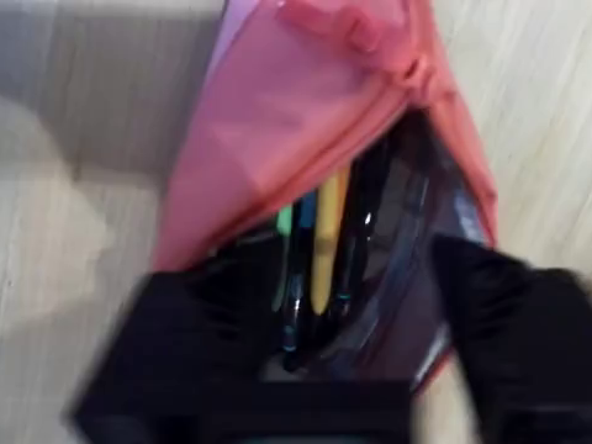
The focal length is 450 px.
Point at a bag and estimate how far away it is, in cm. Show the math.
Pixel: (329, 82)
Edges: (190, 127), (494, 227)
Size in pixels = √((494 − 190)² + (227 − 127)²) = 320 px
Actual size ≈ 13.5 cm
Depth = focal length × actual size / size in pixels = 450 × 13.5 / 320 = 19.0 cm
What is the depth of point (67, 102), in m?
0.185
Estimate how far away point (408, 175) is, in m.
0.217
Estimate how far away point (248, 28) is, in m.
0.185
